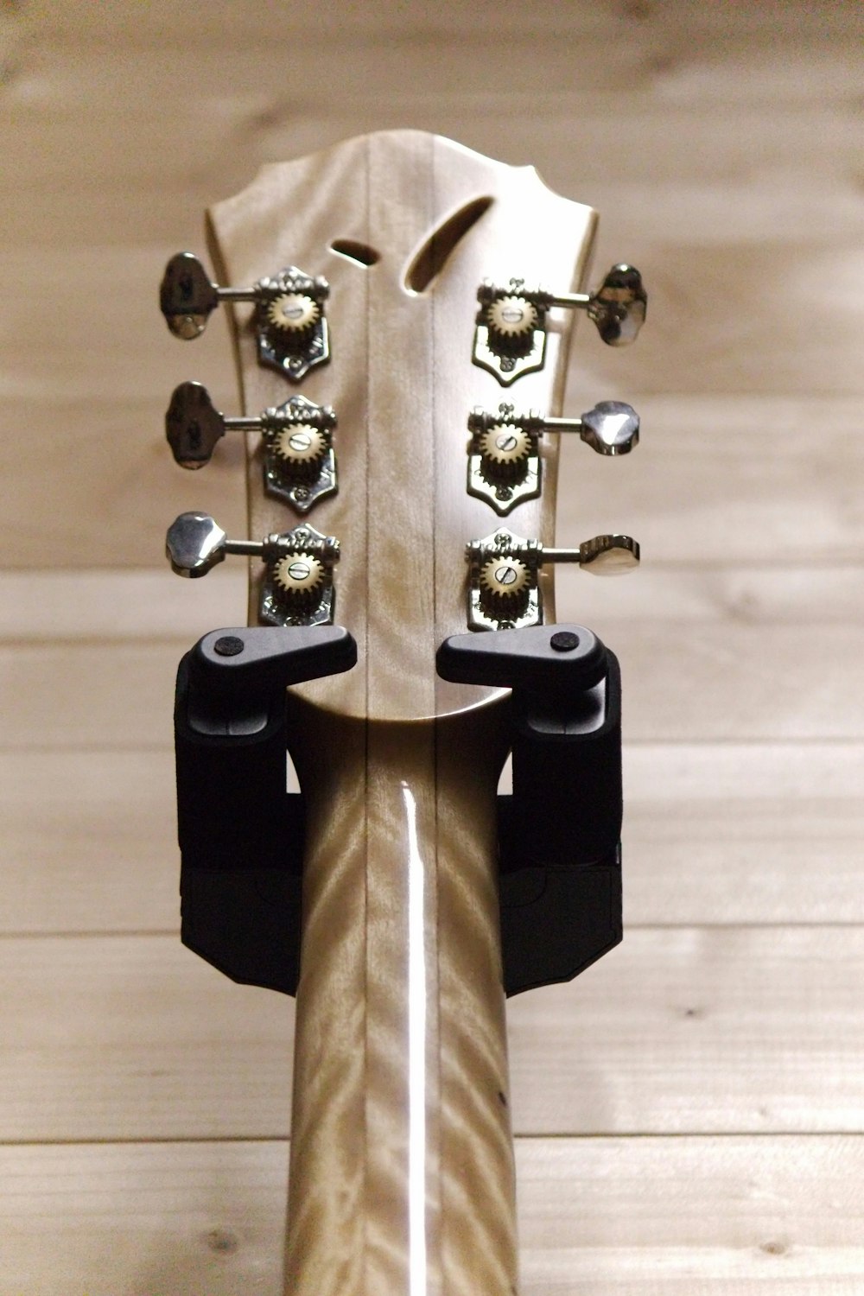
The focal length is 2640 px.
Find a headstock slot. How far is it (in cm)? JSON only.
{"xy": [443, 245], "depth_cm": 77.9}
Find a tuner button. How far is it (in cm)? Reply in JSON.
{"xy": [193, 425], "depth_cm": 74.5}
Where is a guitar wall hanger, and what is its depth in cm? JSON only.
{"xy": [272, 819], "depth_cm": 70.7}
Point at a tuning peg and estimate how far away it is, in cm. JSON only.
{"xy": [519, 572], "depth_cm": 72.2}
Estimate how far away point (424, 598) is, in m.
0.720
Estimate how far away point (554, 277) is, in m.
0.773
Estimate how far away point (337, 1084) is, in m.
0.658
